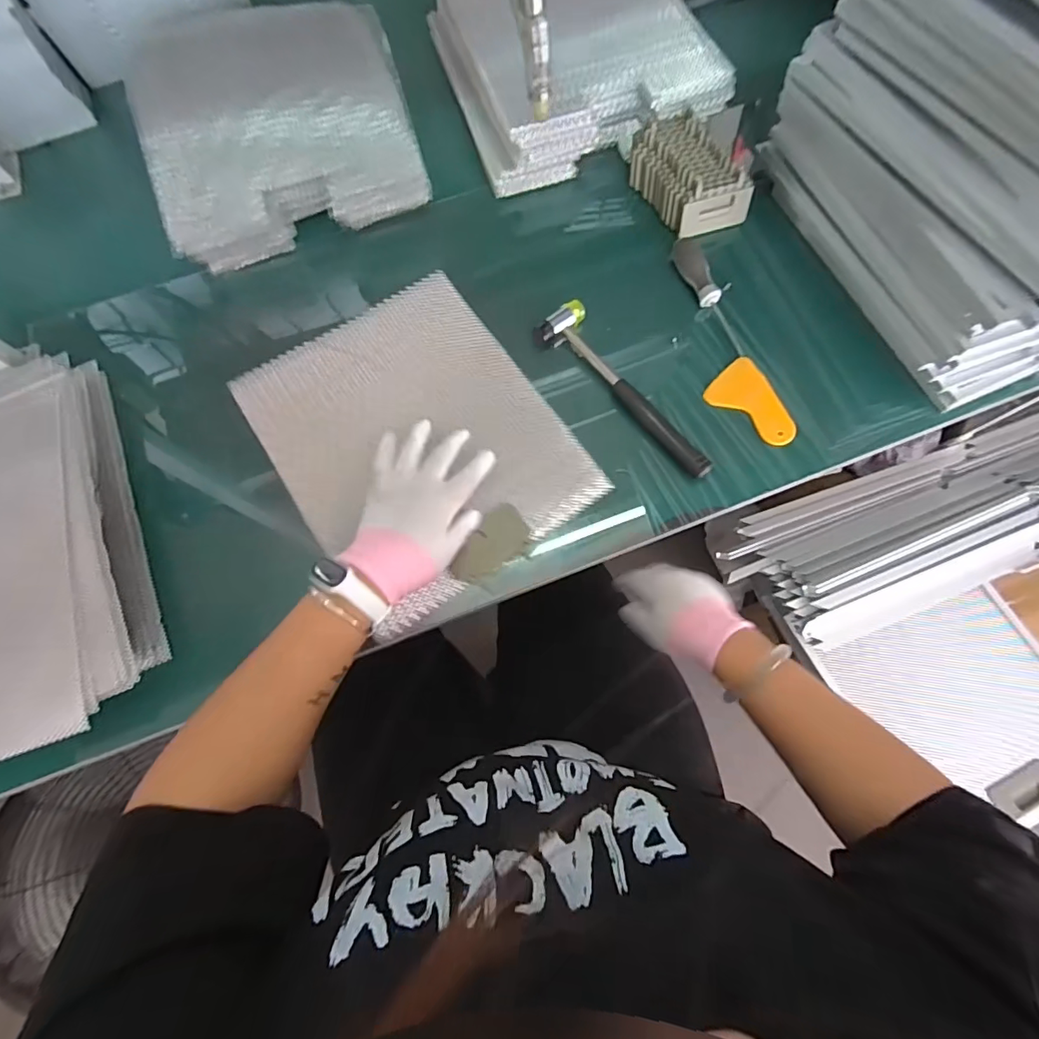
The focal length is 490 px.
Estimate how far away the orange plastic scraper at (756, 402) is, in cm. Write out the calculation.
Edge pixels: (720, 372), (791, 443)
True size ~ 10.7 cm
Size in the image = sqrt((791 - 720)**2 + (443 - 372)**2) = 100 px
Distance from the camera = focal length * true size / size in the image = 490 * 10.7 / 100 = 52.4 cm
